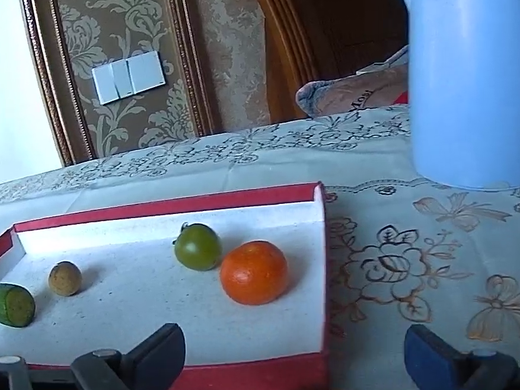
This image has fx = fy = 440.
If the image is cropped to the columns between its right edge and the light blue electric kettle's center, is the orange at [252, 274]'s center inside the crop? no
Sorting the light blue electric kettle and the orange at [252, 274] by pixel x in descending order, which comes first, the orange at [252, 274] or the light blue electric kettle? the light blue electric kettle
